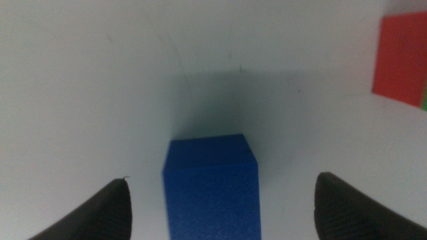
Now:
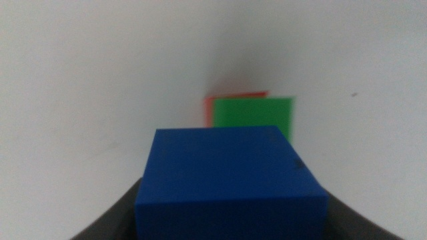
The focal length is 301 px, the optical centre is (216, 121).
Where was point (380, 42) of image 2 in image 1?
out of view
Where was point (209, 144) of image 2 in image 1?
moved
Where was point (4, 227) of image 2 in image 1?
[63, 151]
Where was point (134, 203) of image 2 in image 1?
on the gripper
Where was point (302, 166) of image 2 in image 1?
on the gripper
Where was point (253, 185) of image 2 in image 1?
on the gripper
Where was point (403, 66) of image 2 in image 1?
out of view
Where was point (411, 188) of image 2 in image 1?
out of view
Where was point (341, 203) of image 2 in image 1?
on the gripper
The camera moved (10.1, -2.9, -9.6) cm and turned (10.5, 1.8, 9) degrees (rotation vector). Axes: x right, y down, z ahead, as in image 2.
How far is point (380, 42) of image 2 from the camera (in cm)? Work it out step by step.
In image 1: out of view, so can't triangulate
Estimated depth ≈ 29.5 cm
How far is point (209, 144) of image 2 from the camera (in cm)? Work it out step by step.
In image 1: it moved, so can't triangulate
Estimated depth ≈ 13.3 cm
